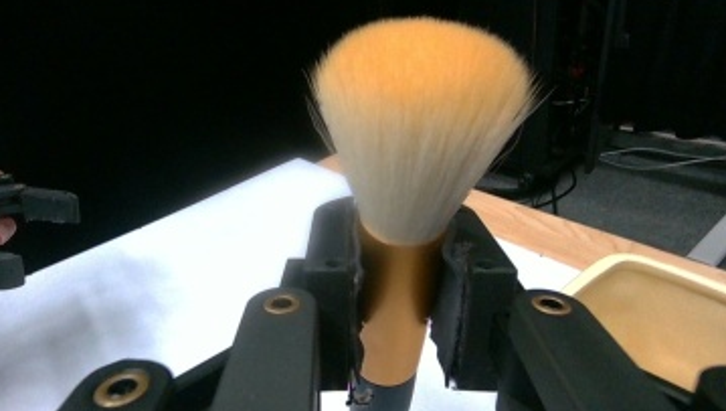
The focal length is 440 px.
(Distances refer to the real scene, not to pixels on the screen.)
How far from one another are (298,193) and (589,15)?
5.786 ft

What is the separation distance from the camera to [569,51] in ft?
5.899

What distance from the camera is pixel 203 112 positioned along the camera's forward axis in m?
1.077

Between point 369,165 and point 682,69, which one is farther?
point 682,69

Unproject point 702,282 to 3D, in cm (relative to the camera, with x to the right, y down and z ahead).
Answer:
(15.2, 3.5, 20.1)

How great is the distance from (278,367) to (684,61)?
220.5 cm

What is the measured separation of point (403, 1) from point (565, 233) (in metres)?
1.164

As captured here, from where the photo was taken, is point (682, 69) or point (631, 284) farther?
point (682, 69)

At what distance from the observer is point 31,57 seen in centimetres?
78.8

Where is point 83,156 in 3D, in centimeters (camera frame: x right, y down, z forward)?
(-58.1, -10.1, 89.2)

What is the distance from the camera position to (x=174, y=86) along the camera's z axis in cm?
100.5

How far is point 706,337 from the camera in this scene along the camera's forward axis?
208 millimetres

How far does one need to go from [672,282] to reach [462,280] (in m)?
0.186

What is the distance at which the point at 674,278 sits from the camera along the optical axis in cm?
20.8

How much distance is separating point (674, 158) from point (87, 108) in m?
2.012

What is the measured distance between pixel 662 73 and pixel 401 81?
2.207 meters

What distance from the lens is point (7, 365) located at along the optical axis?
36.4 cm

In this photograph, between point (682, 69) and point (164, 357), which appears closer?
point (164, 357)

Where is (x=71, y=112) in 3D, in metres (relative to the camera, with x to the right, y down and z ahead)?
(-0.581, -0.186, 0.855)

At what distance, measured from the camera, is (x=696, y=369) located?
21.8cm

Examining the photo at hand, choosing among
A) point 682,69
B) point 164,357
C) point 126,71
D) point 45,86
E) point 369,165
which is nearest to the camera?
point 369,165

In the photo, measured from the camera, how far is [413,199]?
0.075m

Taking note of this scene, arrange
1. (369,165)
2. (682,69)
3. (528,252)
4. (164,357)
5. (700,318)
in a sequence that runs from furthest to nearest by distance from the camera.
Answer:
1. (682,69)
2. (528,252)
3. (164,357)
4. (700,318)
5. (369,165)
